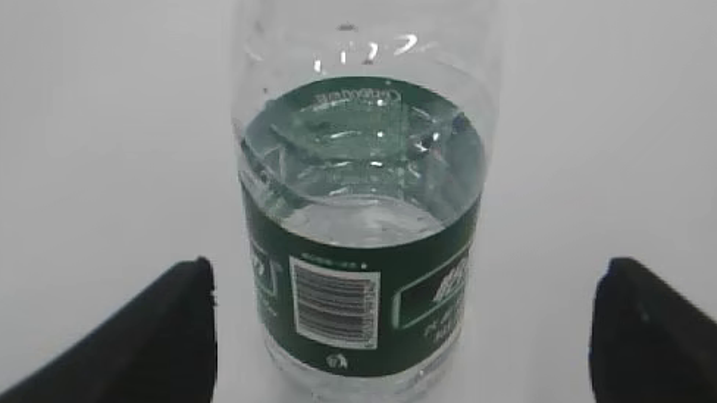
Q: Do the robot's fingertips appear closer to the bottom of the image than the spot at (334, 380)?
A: No.
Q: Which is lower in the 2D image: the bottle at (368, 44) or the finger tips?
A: The finger tips are lower in the 2D image.
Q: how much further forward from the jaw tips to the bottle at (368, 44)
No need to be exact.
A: 22 cm.
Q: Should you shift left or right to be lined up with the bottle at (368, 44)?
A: Left, judging by the image.
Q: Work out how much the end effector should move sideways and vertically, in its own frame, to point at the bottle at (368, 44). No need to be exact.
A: Go 1 cm to the left and 3 cm down.
